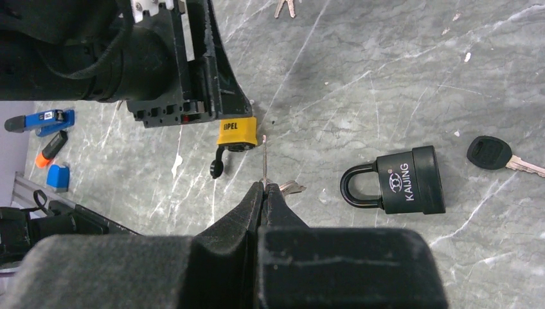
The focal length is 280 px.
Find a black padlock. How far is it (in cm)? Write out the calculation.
Position in the image: (409, 179)
Endpoints: (341, 194), (439, 178)
Size in pixels = √((439 - 341)² + (194 - 178)²) = 99 px
Physical size ≈ 8.7 cm
Depth = focal length × physical size / size in pixels = 280 × 8.7 / 99 = 24.6 cm
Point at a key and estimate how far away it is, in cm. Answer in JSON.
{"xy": [491, 156], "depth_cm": 22.6}
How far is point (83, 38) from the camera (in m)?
0.14
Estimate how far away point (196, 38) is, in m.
0.23
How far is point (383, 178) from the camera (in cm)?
24.8
